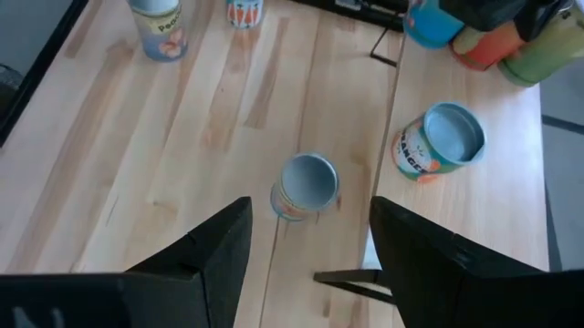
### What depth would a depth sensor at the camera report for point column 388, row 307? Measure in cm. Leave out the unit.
39.8

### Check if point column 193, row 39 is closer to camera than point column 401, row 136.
no

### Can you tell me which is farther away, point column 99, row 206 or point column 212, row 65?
point column 212, row 65

